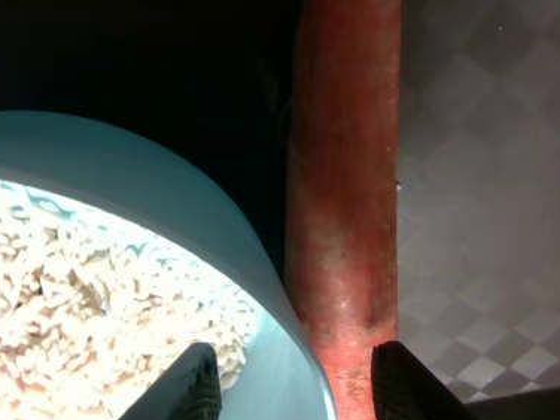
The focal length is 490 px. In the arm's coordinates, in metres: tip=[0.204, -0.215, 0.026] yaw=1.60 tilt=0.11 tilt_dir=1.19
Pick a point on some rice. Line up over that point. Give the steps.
Rice: pixel (29, 307)
Spot straight below the gripper: (278, 261)
Gap right in the image ≈ -0.057 m
Gap up in the image ≈ 0.001 m
Image right, in the arm's axes = (cos(yaw), sin(yaw)) = (cos(1.60), sin(1.60)) = (-0.029, 1.000)
Image up, in the arm's axes = (-sin(yaw), cos(yaw)) = (-1.000, -0.029)
Move = gap right × image right + gap up × image up = -0.057 × (-0.029, 1.000) + 0.001 × (-1.000, -0.029) = (0.001, -0.057) m
Goal = tip + move = (0.204, -0.215) + (0.001, -0.057) = (0.205, -0.272) m
Distance to move = √(0.001² + (-0.057)²) = 0.057 m
Lined up before the move (within 0.02 m)? 0.057 ≥ 0.02, so no
